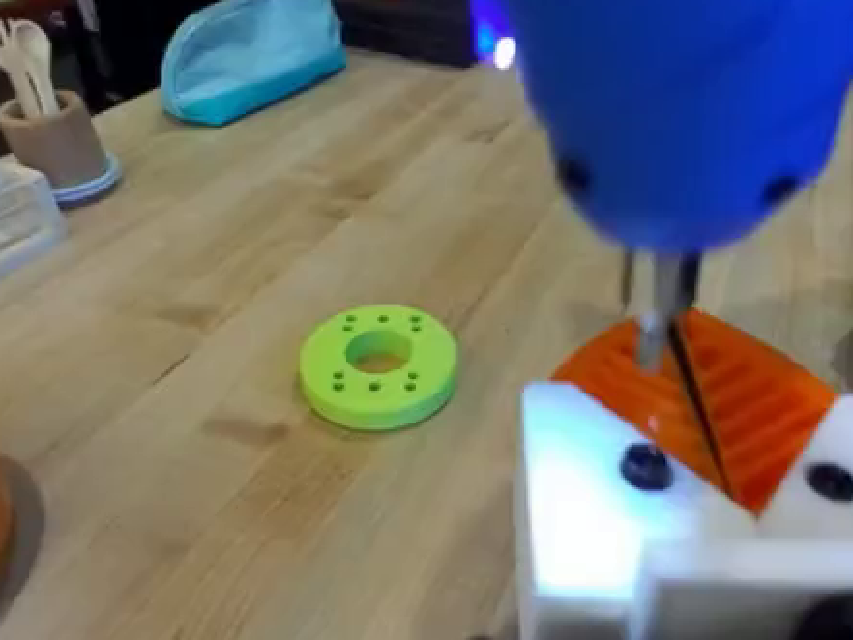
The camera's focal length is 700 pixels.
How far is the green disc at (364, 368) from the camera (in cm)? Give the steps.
Real size ≈ 8.5 cm
Endpoints: (300, 368), (455, 368)
Size in the image = 455 − 300 = 155 px
Distance = focal length × real size / size in the image = 700 × 8.5 / 155 = 38.4 cm
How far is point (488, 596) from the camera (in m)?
0.304
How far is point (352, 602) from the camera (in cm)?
29.9
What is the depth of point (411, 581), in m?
0.309
